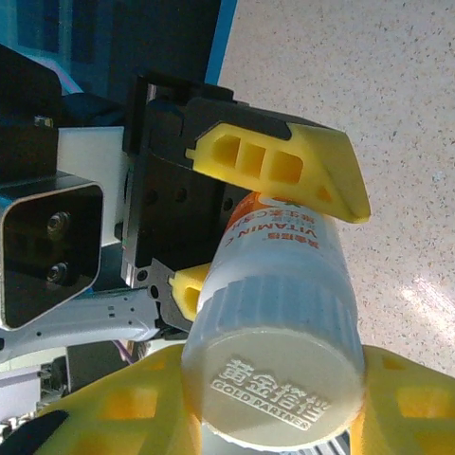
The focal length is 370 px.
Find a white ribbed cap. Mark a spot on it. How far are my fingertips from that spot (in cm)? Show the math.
Where the fingertips would meet: pixel (277, 369), depth ≈ 9.3 cm
White ribbed cap: pixel (273, 362), depth ≈ 7.3 cm
Ahead = object depth - fingertip depth = 7.3 - 9.3 = -2.0 cm
Right of the fingertips ≈ -0.1 cm
Down from the fingertips ≈ -0.9 cm
Total distance = sqrt(ahead^2 + right^2 + down^2) = sqrt((-2.0)^2 + (-0.1)^2 + (-0.9)^2) = 2.2 cm
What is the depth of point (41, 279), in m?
0.115
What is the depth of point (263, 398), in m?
0.077
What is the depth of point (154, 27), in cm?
62.2
